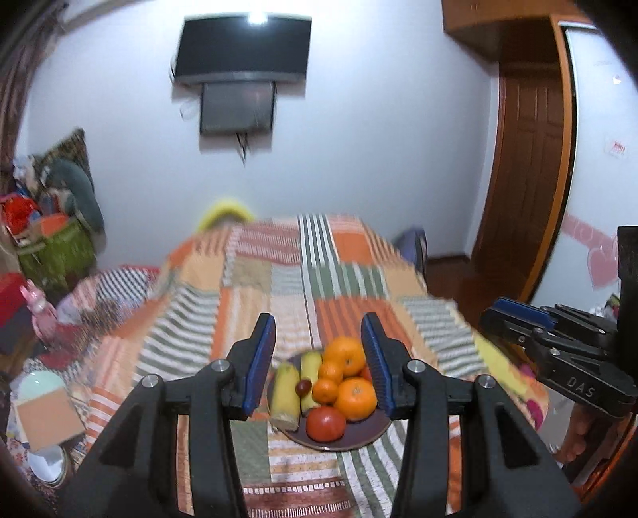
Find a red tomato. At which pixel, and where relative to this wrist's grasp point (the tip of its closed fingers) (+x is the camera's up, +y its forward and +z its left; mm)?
[326,423], offset (-165, 113, -7)

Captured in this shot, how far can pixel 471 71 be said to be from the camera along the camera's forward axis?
4.294 ft

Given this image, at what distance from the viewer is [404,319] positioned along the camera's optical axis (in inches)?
19.51

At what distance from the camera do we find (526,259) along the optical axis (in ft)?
4.770

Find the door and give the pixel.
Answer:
(526, 159)

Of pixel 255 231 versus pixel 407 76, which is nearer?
pixel 255 231

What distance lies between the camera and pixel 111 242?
1161 mm

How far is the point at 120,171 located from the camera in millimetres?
1016

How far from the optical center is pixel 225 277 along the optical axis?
1.778 feet

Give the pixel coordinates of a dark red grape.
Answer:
[304,385]

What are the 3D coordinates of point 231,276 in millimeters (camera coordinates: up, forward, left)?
(-45, 544, 208)

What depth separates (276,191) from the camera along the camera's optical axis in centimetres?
139.5

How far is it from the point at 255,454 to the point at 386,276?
0.541 m

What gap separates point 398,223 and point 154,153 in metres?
1.706

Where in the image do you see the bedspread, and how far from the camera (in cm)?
(279, 279), 58.9 cm

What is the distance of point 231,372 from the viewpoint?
0.073 m

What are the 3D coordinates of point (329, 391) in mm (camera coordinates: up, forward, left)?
(-173, 280, -11)

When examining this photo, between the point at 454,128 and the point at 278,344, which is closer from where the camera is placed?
the point at 278,344

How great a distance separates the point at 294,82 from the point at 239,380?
1471 millimetres

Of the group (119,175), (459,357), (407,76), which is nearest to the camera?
(459,357)

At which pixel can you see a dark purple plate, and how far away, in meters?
(361, 436), 0.254 meters

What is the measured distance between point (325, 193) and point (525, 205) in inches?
63.67
